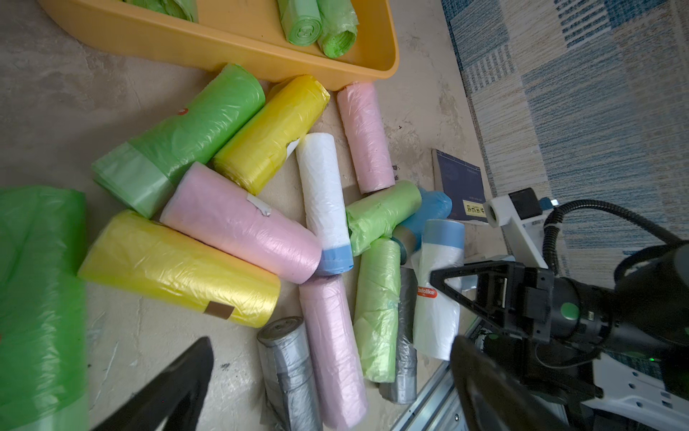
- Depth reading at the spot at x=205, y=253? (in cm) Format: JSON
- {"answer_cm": 18.3}
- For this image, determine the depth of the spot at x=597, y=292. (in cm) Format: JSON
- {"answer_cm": 23.8}
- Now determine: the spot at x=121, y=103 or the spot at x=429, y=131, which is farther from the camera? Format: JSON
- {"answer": "spot at x=429, y=131"}
